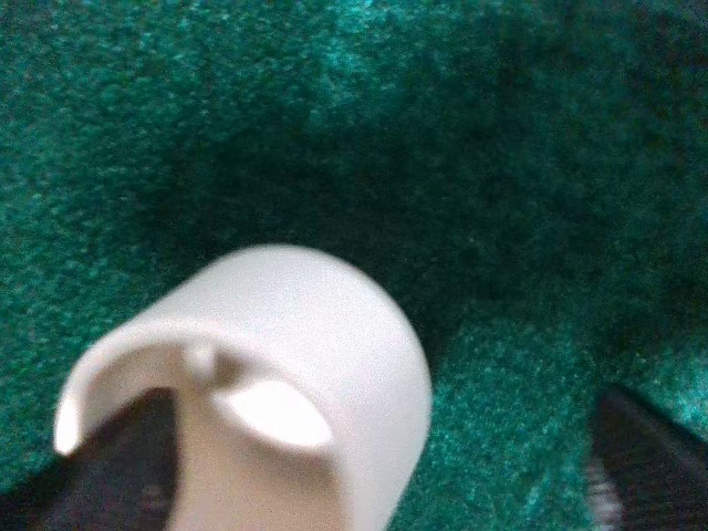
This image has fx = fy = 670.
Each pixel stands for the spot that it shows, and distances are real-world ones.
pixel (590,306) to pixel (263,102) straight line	3.0 inches.
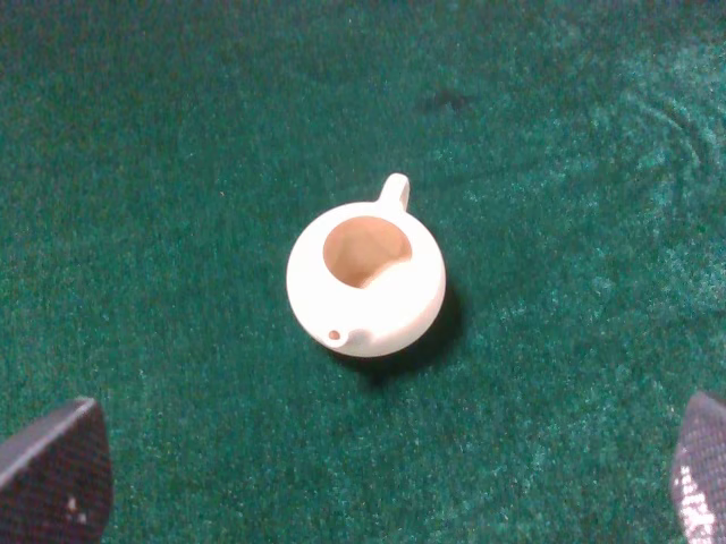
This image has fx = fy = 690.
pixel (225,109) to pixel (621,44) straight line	11.6 inches.
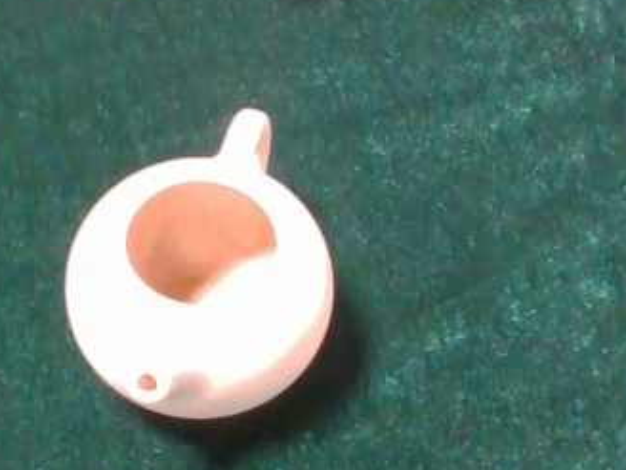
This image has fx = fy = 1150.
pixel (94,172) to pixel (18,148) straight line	1.2 inches.
